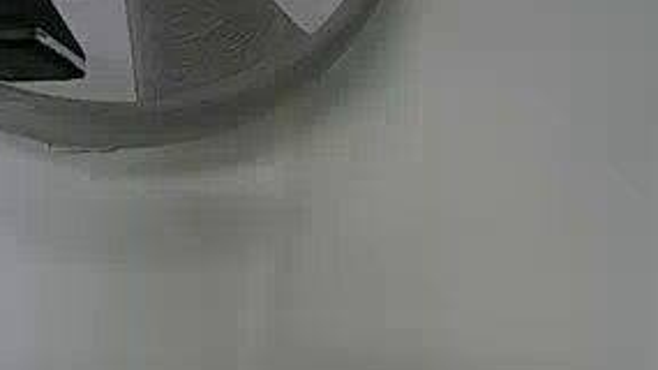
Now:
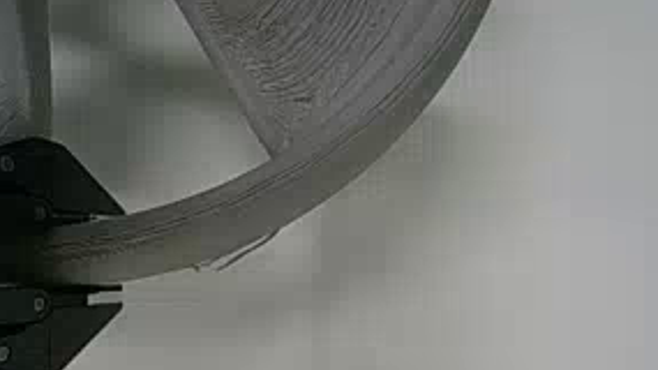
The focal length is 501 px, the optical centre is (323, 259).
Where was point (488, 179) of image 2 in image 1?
[450, 84]
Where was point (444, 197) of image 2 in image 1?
[409, 100]
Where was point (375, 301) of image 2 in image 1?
[343, 192]
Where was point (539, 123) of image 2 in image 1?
[500, 33]
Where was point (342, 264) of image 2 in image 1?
[314, 158]
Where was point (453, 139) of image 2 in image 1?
[419, 46]
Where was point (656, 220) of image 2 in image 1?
[602, 128]
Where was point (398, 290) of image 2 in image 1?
[364, 182]
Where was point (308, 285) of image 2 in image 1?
[283, 175]
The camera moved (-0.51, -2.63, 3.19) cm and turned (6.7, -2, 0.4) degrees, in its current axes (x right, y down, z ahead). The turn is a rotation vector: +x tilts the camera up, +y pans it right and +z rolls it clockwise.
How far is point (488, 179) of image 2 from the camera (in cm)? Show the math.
Same point in image 1: (450, 84)
Lens distortion: small
Corrected for the turn = (450, 84) rotated by (-6.7, 2, -0.4) degrees = (463, 145)
Shift in y = 145 - 179 = -34 px
Pixels from centre = 145 - 259 = -114 px
Depth = (focal length · move down - pixels from centre · move ahead) / shift = (501 · (-2.63) - (-114) · 3.19) / (-34) = (-1317.63 - (-363.66)) / (-34) = -953.97 / (-34) = 28.1 cm
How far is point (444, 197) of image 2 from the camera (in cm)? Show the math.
Same point in image 1: (409, 100)
Lens distortion: small
Corrected for the turn = (409, 100) rotated by (-6.7, 2, -0.4) degrees = (423, 161)
Shift in y = 161 - 197 = -36 px
Pixels from centre = 161 - 259 = -98 px
Depth = (focal length · move down - pixels from centre · move ahead) / shift = (501 · (-2.63) - (-98) · 3.19) / (-36) = (-1317.63 - (-312.62)) / (-36) = -1005.01 / (-36) = 27.9 cm
